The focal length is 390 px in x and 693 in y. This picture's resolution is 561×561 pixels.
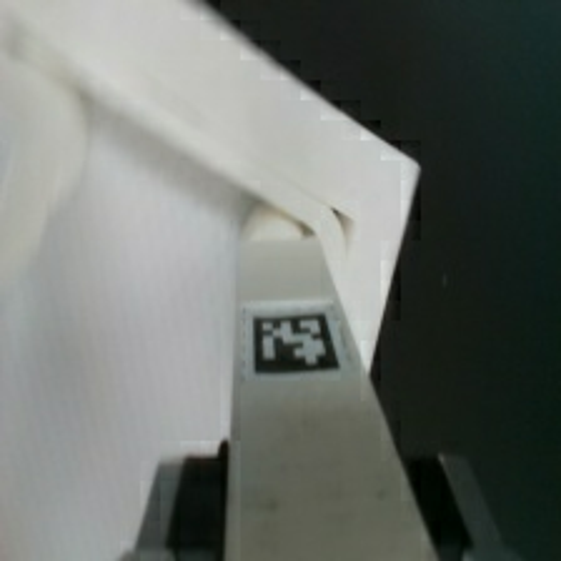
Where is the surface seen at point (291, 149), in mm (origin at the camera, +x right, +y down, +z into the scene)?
(3, -28, 156)

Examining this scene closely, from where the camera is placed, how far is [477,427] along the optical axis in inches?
8.51

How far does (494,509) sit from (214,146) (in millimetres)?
194

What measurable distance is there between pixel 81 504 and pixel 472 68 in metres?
0.225

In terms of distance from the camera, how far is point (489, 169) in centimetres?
19.2

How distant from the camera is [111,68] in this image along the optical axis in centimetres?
14.5

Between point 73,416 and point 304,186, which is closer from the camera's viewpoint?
point 304,186

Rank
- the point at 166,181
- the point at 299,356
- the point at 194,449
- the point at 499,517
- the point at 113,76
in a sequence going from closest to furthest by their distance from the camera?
the point at 299,356 < the point at 113,76 < the point at 166,181 < the point at 194,449 < the point at 499,517

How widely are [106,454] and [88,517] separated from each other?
23 mm

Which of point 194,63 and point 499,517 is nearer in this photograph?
point 194,63

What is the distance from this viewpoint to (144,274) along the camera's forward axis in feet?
0.607

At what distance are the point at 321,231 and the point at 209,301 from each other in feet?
0.201

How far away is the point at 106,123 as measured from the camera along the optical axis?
0.564 ft

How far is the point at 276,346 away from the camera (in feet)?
0.309

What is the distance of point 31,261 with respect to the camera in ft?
0.588

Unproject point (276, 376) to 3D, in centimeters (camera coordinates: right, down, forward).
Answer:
(-0.2, 1.3, 8.8)

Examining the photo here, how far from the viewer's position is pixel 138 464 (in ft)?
0.659

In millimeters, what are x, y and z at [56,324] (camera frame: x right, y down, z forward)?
(-106, 13, 185)

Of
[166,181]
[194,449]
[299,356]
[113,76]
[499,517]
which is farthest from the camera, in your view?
[499,517]

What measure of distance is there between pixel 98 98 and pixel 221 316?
0.249 ft

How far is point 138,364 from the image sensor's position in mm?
192

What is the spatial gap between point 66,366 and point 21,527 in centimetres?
5.7

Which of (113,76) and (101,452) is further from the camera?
(101,452)
